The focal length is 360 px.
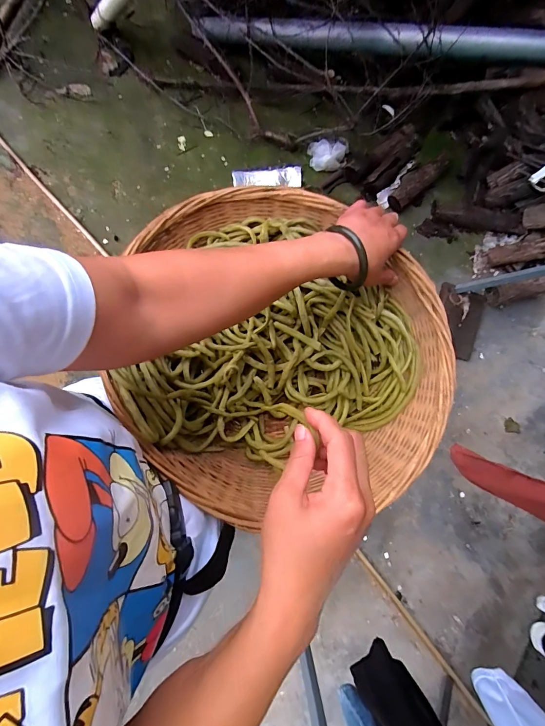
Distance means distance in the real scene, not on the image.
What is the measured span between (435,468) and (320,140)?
5.161ft

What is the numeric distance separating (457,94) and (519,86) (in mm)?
246

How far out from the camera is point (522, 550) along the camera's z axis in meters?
1.31

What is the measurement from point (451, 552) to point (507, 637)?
338mm

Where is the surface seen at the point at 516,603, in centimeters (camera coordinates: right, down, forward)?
(87.5, 86.2, 128.0)

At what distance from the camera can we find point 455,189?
1.68 meters

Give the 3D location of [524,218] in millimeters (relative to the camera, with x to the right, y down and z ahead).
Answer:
(1066, -613, 1509)

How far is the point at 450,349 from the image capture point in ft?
1.46

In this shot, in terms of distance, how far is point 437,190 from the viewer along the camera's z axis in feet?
5.51

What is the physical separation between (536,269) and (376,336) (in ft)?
3.46

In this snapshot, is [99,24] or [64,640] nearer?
[64,640]

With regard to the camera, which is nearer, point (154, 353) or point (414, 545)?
point (154, 353)

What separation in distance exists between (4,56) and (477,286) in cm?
238.2

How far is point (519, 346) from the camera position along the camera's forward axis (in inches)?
58.87

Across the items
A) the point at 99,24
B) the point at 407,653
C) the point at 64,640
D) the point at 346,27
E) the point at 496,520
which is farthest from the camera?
the point at 99,24

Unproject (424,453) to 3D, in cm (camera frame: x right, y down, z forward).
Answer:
(18.3, 10.9, 43.1)

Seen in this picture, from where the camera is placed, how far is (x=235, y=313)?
32.4 cm

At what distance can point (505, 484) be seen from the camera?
921 mm

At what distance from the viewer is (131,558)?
23.8 cm

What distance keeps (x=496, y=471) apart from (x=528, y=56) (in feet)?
5.63

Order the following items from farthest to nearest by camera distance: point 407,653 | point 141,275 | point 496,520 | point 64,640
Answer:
point 496,520
point 407,653
point 141,275
point 64,640

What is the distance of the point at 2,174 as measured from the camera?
1.66 meters

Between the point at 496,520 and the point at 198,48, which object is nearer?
the point at 496,520
